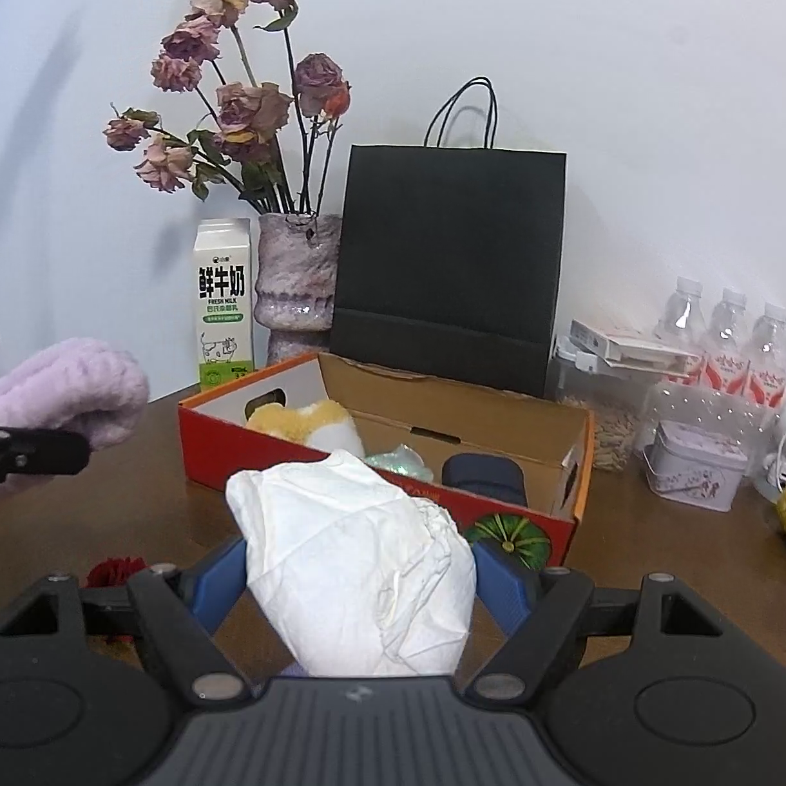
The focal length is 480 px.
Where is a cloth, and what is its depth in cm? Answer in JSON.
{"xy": [361, 571], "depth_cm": 12.4}
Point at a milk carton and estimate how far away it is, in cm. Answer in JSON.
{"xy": [221, 243], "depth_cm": 54.7}
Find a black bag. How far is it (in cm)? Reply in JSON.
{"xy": [450, 237], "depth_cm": 47.1}
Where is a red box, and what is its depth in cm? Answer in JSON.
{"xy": [440, 417], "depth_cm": 52.5}
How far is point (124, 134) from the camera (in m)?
0.51
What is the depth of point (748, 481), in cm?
45.3
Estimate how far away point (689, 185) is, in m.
0.41
